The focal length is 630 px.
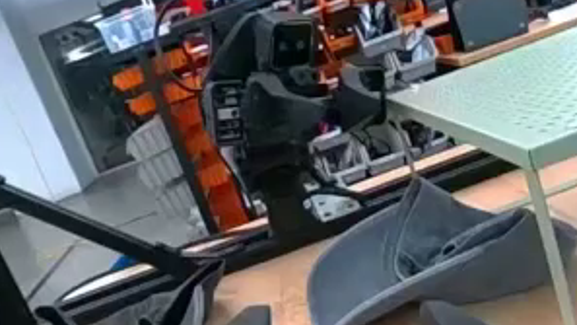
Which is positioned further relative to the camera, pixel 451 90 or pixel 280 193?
pixel 280 193

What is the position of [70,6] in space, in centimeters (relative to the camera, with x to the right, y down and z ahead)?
(-178.4, -126.3, 524.2)

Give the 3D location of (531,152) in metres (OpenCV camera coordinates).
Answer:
(0.119, -0.004, 0.310)

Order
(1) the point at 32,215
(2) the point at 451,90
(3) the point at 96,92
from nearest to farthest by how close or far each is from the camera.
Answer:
1. (2) the point at 451,90
2. (1) the point at 32,215
3. (3) the point at 96,92

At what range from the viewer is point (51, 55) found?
526.0cm

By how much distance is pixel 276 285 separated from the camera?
26.15 inches

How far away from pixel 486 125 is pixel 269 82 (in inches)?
9.38

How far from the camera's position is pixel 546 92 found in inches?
16.21

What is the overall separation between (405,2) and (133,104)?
1.296 metres

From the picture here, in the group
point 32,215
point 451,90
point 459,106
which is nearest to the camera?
point 459,106

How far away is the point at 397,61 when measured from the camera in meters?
2.305

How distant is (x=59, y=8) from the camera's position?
5.239 metres

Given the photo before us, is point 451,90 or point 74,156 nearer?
point 451,90

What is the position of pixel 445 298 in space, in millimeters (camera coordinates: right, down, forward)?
(119, 103, 469)

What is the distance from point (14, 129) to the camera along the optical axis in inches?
207.81

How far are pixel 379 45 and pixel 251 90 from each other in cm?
178.4

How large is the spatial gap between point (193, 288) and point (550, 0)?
2465mm

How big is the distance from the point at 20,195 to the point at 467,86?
508 mm

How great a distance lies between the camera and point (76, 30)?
522.9 centimetres

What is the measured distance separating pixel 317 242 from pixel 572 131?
1.536ft

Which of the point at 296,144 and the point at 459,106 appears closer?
the point at 459,106

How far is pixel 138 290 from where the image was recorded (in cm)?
75.6

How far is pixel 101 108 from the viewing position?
529.8 centimetres
